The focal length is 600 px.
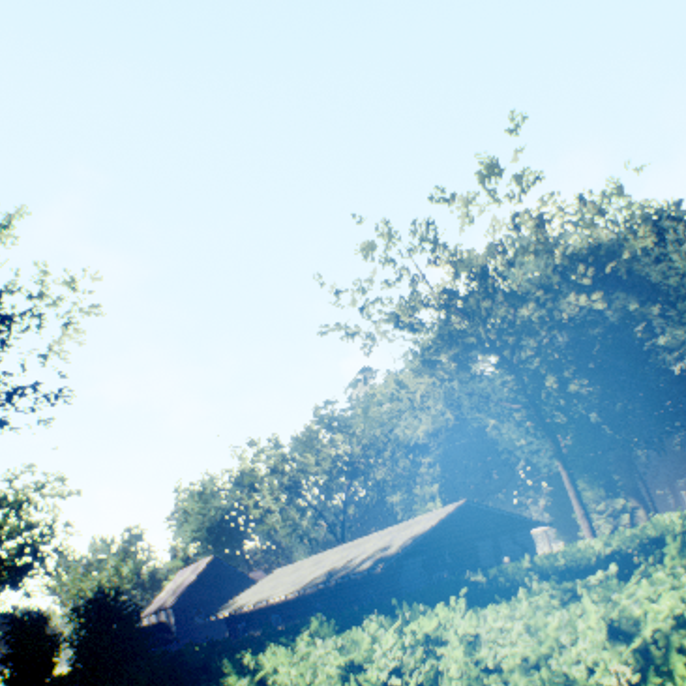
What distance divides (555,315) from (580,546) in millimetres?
12606

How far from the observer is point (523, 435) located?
247 feet

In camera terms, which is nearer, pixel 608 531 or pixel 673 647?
pixel 673 647

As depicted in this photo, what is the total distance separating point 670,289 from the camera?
191 feet

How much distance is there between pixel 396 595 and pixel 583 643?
23271 millimetres

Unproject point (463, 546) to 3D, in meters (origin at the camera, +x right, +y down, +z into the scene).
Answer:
(6.31, 10.61, 29.39)

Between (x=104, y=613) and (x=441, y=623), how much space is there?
17.3 m

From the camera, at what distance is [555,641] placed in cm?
527

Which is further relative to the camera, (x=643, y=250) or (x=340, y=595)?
(x=643, y=250)

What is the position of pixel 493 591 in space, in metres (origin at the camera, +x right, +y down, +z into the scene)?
(5.28, 8.69, 19.52)

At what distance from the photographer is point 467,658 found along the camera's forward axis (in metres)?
6.03

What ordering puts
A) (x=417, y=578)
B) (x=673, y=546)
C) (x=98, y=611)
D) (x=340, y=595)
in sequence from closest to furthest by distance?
1. (x=673, y=546)
2. (x=98, y=611)
3. (x=417, y=578)
4. (x=340, y=595)

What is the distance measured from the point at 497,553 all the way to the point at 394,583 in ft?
22.8

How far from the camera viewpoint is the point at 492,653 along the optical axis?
5768mm

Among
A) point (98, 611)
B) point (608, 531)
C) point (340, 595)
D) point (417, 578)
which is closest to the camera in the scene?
point (98, 611)

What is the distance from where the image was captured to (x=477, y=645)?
21.2 feet

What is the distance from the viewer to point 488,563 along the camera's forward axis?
29.7m

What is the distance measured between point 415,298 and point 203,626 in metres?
46.9

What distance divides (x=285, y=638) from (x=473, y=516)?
20.3 meters

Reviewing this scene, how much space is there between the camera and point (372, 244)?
121 ft

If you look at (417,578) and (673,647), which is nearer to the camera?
(673,647)

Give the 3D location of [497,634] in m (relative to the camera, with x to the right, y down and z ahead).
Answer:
(1.63, 3.07, 5.84)

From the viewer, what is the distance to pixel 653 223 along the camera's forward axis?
6065 cm
